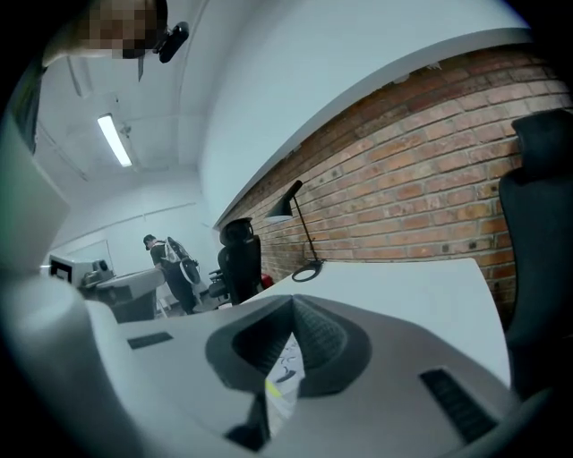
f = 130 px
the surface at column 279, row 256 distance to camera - 46 inches.
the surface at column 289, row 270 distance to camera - 44 inches.
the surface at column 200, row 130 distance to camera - 75 inches.
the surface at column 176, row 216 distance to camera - 99 inches.
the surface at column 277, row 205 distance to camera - 25 inches.
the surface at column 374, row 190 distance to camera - 20 inches.
